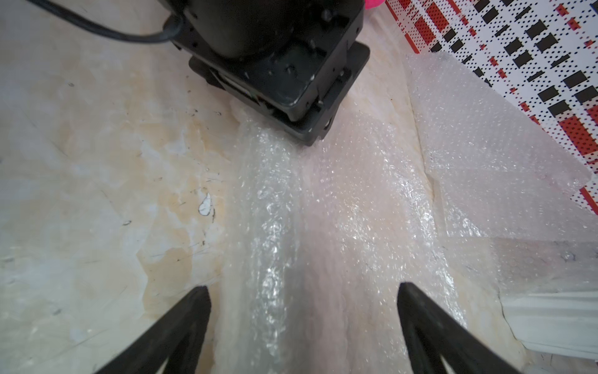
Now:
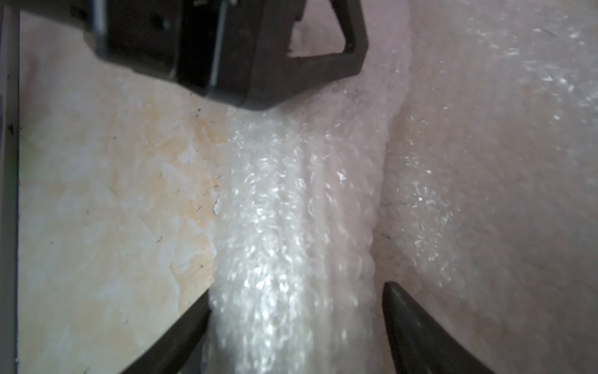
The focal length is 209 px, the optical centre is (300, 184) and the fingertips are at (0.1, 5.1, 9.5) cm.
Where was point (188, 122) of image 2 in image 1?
[182, 116]
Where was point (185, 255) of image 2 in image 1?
[160, 246]
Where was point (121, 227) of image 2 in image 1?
[65, 195]
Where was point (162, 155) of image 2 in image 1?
[144, 136]
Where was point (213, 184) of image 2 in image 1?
[201, 186]
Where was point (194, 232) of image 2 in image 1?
[173, 225]
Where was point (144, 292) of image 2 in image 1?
[95, 278]
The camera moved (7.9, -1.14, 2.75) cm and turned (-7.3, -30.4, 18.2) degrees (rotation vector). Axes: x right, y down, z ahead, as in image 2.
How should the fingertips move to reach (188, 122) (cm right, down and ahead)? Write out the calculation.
Same point in image 1: (182, 116)
Lens distortion: small
Corrected for the turn = (182, 116) rotated by (7.3, 30.4, -18.2) degrees = (283, 118)
Parallax in x = 283 - 188 = 95 px
Pixels from centre = 283 - 300 = -17 px
Depth = (focal length * move right - pixels from centre * move ahead) / parallax = (209 * 7.9 - (-17) * 2.75) / 95 = (1651.1 - (-46.75)) / 95 = 1697.85 / 95 = 17.9 cm
Right of the camera: about -9.6 cm
Down from the camera: about -5.0 cm
From the fingertips = (right, down, depth) - fingertips = (-9.6, -5.0, 17.9) - (0.1, 5.1, 9.5) = (-9.7, -10.1, 8.4) cm
Would the fingertips close on that exact spot? no
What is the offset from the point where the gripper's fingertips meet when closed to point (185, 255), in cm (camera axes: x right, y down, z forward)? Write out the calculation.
Same point in image 1: (160, 246)
Lens distortion: small
Corrected for the turn = (160, 246) rotated by (7.3, 30.4, -18.2) degrees = (305, 228)
Parallax in x = 305 - 185 = 120 px
Pixels from centre = 305 - 300 = 5 px
Depth = (focal length * move right - pixels from centre * move ahead) / parallax = (209 * 7.9 - 5 * 2.75) / 120 = (1651.1 - 13.75) / 120 = 1637.35 / 120 = 13.6 cm
Right of the camera: about -7.4 cm
Down from the camera: about 4.4 cm
From the fingertips = (right, down, depth) - fingertips = (-7.4, 4.4, 13.6) - (0.1, 5.1, 9.5) = (-7.5, -0.7, 4.1) cm
Would the fingertips close on that exact spot? no
